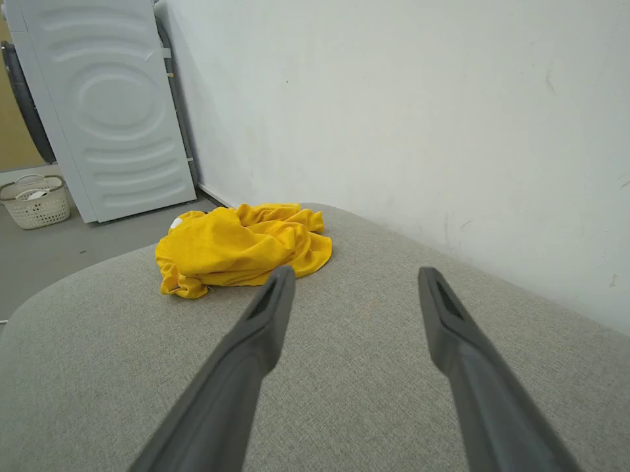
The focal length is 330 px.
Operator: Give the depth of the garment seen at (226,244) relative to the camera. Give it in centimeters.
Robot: Around 34.2 centimeters
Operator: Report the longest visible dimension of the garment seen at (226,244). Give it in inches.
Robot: Around 8.8 inches
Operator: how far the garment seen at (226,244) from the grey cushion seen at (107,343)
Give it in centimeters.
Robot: Around 14.4 centimeters
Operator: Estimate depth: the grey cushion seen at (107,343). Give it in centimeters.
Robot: Around 30.6 centimeters
